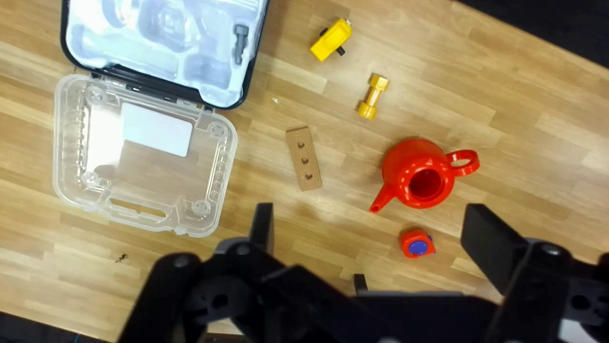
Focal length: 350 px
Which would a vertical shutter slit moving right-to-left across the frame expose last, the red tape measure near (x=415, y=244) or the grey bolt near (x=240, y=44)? the grey bolt
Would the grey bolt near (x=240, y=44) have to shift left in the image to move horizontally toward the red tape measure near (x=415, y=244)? no
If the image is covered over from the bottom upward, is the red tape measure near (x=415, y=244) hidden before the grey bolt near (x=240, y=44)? yes
